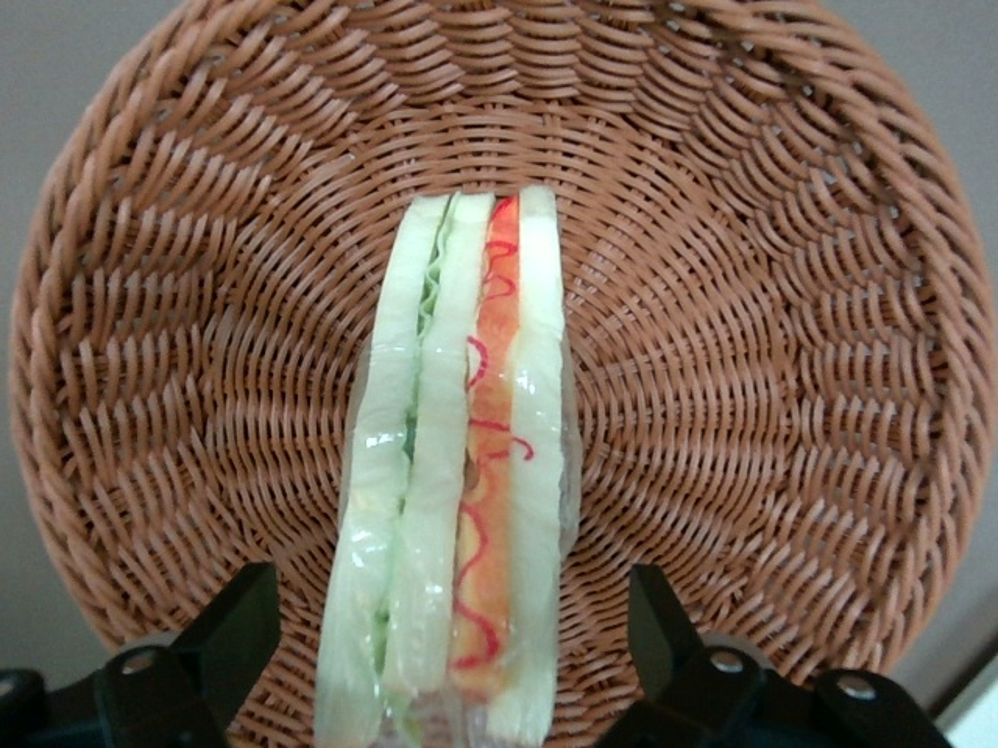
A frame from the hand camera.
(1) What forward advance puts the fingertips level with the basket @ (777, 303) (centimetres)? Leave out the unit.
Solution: 6.1
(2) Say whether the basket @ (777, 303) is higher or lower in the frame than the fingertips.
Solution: higher
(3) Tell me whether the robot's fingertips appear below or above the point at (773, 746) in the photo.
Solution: above
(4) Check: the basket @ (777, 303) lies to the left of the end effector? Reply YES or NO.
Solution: NO
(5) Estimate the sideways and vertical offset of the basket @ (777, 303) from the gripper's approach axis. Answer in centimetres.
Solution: 10.9 to the right, 7.1 up
